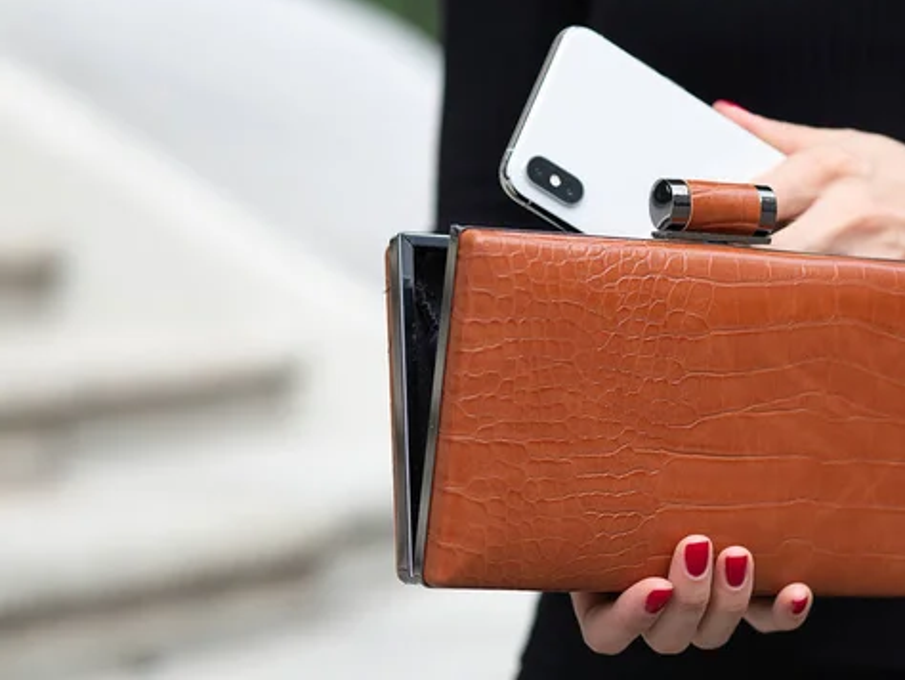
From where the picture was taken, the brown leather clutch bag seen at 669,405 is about 0.941 meters away.
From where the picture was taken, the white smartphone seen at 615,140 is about 1.025 meters away.
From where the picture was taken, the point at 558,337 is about 0.917 meters away.
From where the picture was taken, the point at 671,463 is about 0.945 meters away.
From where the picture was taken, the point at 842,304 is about 0.966 meters away.
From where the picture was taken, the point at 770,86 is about 1.104 meters away.
